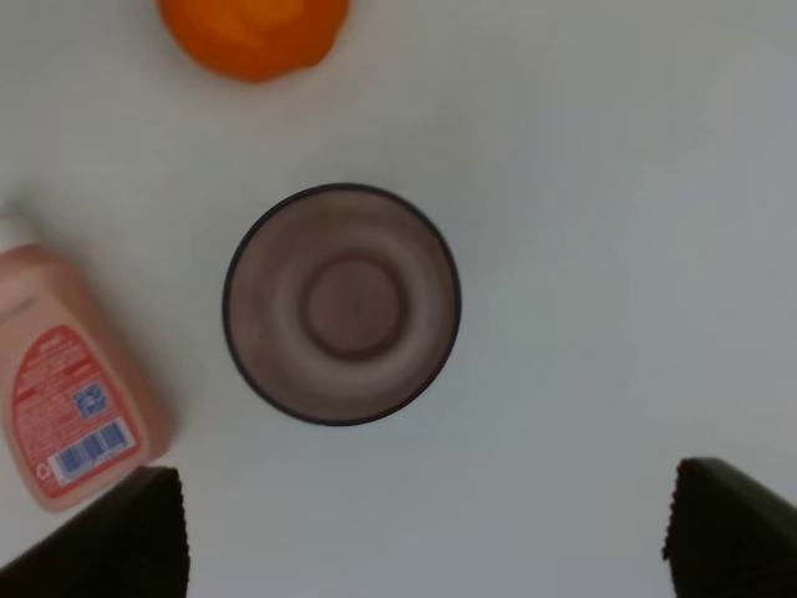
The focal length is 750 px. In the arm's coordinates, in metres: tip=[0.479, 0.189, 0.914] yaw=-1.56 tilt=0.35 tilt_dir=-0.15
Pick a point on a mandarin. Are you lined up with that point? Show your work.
Mandarin: pixel (255, 30)
Where the gripper would land: (393, 384)
Gap right in the image ≈ -0.045 m
Gap up in the image ≈ 0.120 m
Image right, in the arm's axes = (cos(yaw), sin(yaw)) = (cos(-1.56), sin(-1.56)) = (0.011, -1.000)
Image up, in the arm's axes = (-sin(yaw), cos(yaw)) = (1.000, 0.011)
Move = gap right × image right + gap up × image up = -0.045 × (0.011, -1.000) + 0.120 × (1.000, 0.011) = (0.120, 0.046) m
Goal = tip + move = (0.479, 0.189) + (0.120, 0.046) = (0.599, 0.235) m
Distance to move = √(0.120² + 0.046²) = 0.129 m
Lined up (within 0.02 m)? 0.129 ≥ 0.02, so no
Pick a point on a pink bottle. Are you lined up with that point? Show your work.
Pink bottle: pixel (69, 399)
Where the gripper would land: (393, 384)
Gap right in the image ≈ -0.118 m
Gap up in the image ≈ -0.012 m
Image right, in the arm's axes = (cos(yaw), sin(yaw)) = (cos(-1.56), sin(-1.56)) = (0.011, -1.000)
Image up, in the arm's axes = (-sin(yaw), cos(yaw)) = (1.000, 0.011)
Move = gap right × image right + gap up × image up = -0.118 × (0.011, -1.000) + (-0.012) × (1.000, 0.011) = (-0.013, 0.118) m
Goal = tip + move = (0.479, 0.189) + (-0.013, 0.118) = (0.466, 0.307) m
Distance to move = √((-0.013)² + 0.118²) = 0.119 m
Lined up (within 0.02 m)? 0.119 ≥ 0.02, so no
